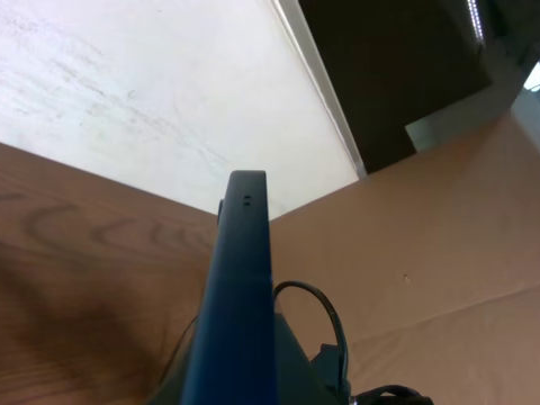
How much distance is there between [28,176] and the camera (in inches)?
17.41

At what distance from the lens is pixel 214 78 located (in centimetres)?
46.2

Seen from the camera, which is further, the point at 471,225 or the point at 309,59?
the point at 471,225

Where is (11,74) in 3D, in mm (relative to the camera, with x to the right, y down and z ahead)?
(-257, -127, 346)

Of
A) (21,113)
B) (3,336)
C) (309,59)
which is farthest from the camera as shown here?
(309,59)

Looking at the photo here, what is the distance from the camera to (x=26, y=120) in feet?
1.34

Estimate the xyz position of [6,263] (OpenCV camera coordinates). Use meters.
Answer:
(-0.280, 0.065, 0.369)

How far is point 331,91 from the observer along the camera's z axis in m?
0.64

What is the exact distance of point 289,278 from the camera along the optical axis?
108.0 cm

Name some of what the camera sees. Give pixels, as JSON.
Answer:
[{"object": "phone", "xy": [244, 280]}]

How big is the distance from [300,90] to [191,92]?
175mm

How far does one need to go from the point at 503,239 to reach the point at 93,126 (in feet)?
3.01

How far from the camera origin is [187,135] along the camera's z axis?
0.56 metres

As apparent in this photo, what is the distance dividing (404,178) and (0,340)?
945 mm

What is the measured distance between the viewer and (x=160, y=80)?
0.43 metres

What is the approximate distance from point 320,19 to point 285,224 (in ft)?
2.30

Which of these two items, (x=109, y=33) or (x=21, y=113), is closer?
(x=109, y=33)

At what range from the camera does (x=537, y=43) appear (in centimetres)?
81.0
